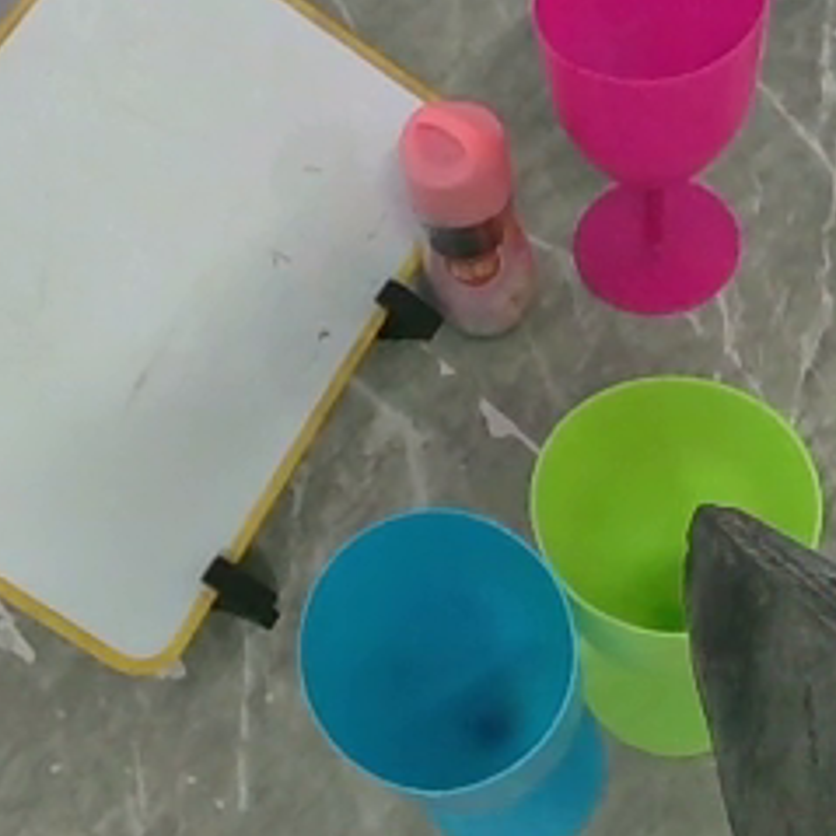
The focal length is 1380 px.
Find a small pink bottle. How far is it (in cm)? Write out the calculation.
Pixel: (456, 162)
Opposite edges: (426, 227), (511, 208)
Span in pixels = sqrt((511 - 426)^2 + (227 - 208)^2) = 87 px
True span: about 3.5 cm
Distance = focal length * true span / span in pixels = 1380 * 3.5 / 87 = 55.5 cm
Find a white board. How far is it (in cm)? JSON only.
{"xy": [92, 316], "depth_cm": 57.9}
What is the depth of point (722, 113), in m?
0.50
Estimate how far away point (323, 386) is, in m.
0.60
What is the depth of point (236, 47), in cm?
62.4
